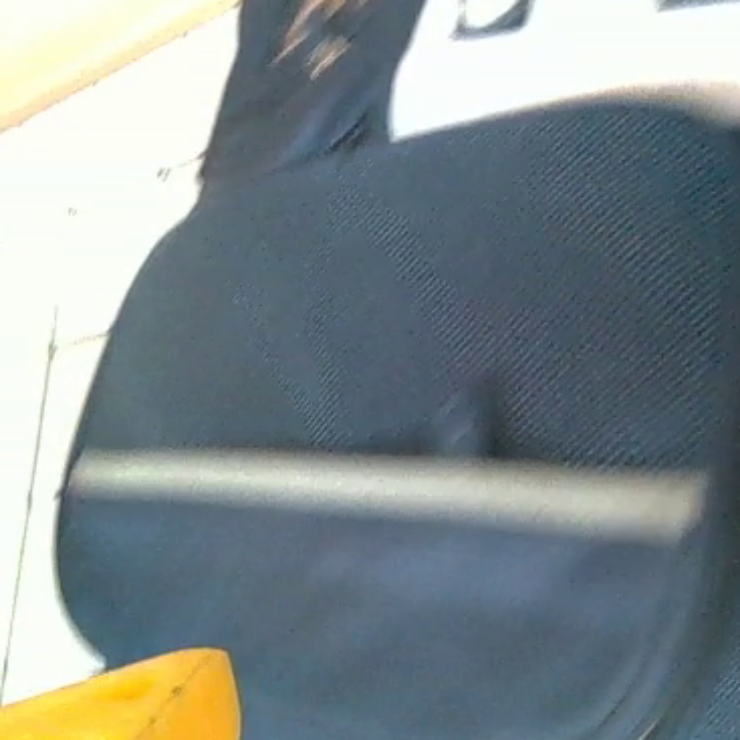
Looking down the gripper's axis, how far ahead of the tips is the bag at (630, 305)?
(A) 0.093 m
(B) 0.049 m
(A) 0.093 m
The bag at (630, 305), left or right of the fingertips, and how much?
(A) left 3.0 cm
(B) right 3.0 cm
(B) right 3.0 cm
